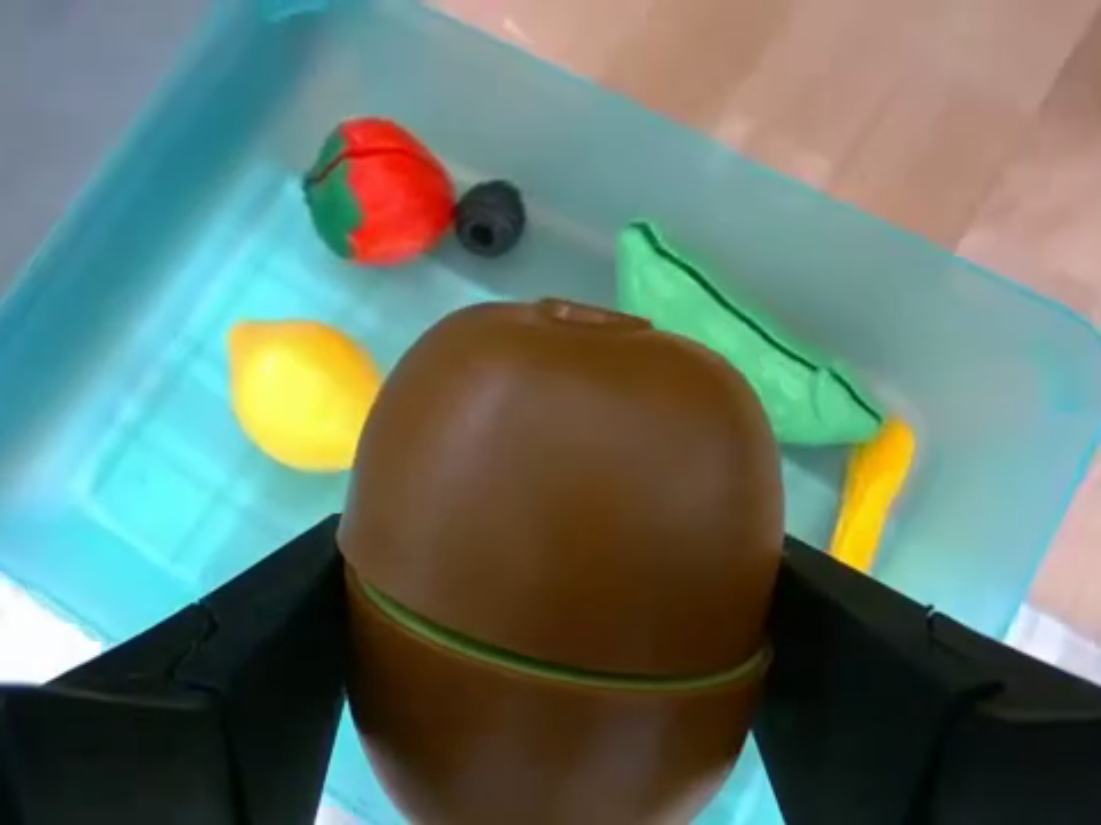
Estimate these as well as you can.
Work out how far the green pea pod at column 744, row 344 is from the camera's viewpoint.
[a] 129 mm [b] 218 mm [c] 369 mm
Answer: [b]
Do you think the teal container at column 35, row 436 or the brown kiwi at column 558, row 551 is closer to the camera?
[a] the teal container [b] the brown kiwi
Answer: [b]
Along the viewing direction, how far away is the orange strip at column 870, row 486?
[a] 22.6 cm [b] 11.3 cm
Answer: [a]
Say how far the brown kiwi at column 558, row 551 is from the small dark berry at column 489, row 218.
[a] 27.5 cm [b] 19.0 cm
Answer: [b]
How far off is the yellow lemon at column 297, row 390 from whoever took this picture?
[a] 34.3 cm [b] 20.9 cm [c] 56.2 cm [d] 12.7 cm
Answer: [b]
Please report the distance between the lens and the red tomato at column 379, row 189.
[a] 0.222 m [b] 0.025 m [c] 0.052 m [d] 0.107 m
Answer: [a]
